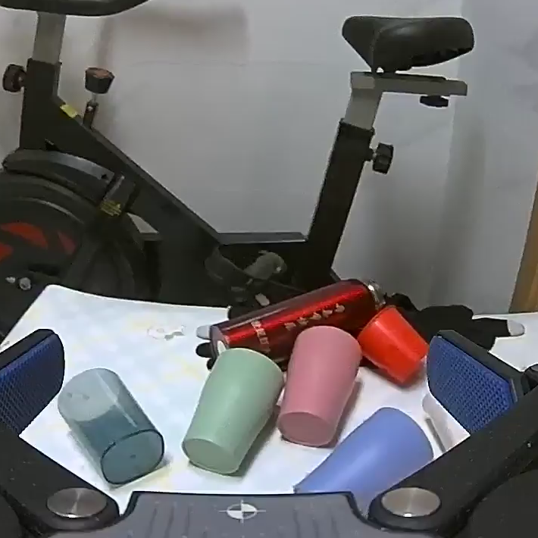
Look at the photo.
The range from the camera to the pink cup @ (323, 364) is 50.4cm.
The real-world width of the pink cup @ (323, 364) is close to 6.1cm.
